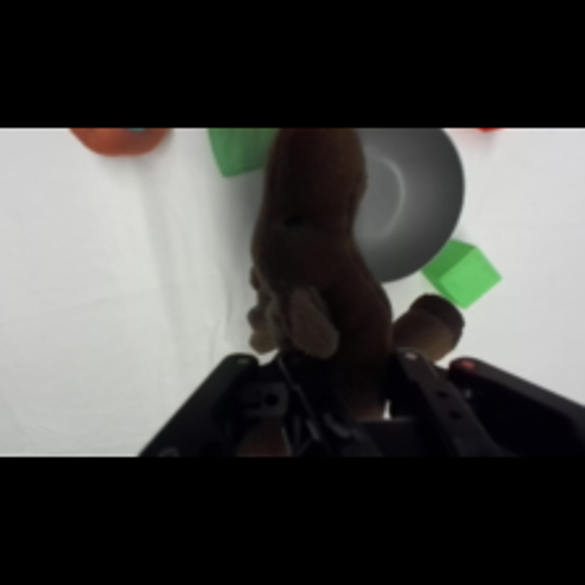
Q1. So is the grey bowl at column 416, row 197 further from the camera than 23 inches, would you say?
A1. No

Q2. So is the deer at column 319, row 249 further from the camera than 3 inches, would you say?
A2. Yes

Q3. So is the table at column 118, row 301 further from the camera than 28 inches, would you say?
A3. No

Q4. So is pixel column 487, row 252 further from the camera than 20 inches, would you say?
A4. No

Q5. So is pixel column 474, row 351 further from the camera than 11 inches, would you say?
A5. Yes

Q6. So is pixel column 150, row 421 further from the camera than 10 inches, would you say?
A6. Yes

Q7. Say how far the table at column 118, row 301 is from pixel column 37, row 238. Reply in plain English.
A7. Estimated: 4 inches.

